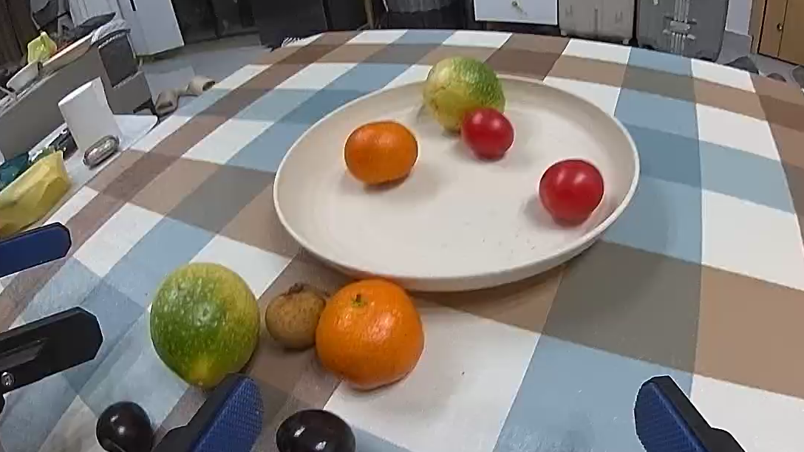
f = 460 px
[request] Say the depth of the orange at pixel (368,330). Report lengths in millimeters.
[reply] 152 millimeters
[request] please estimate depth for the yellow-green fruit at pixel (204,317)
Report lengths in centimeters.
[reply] 14.9 centimeters
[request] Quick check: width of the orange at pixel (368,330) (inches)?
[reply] 1.5 inches
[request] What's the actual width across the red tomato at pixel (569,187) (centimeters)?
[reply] 3.1 centimeters
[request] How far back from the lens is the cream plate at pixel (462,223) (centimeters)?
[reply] 22.9 centimeters
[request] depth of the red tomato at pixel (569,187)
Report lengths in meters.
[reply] 0.205 meters
